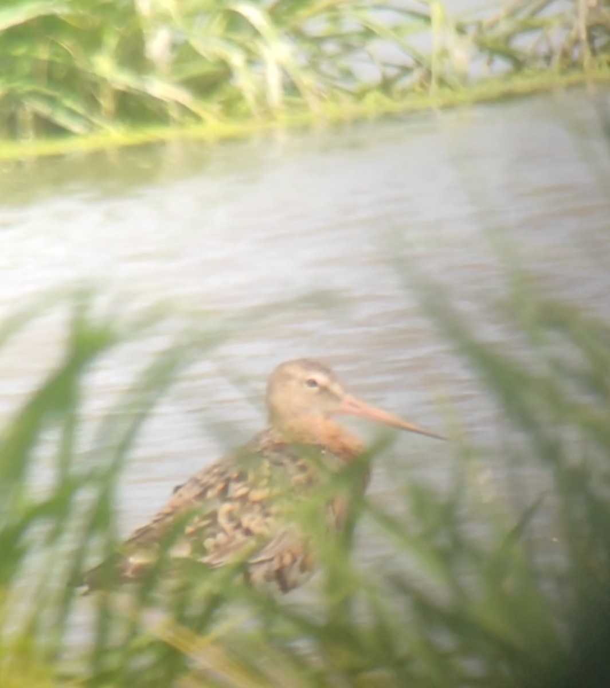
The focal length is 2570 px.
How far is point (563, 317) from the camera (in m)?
1.45
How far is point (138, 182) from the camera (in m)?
2.10
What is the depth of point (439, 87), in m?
2.16
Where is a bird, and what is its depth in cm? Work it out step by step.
Position in the image: (260, 488)
Opposite edges: (86, 592), (364, 402)
Apparent span = √((364 − 86)² + (592 − 402)²) = 337 px
Actual span ≈ 23.5 cm
Depth = focal length × actual span ÷ apparent span = 2570 × 23.5 ÷ 337 = 179.2 cm
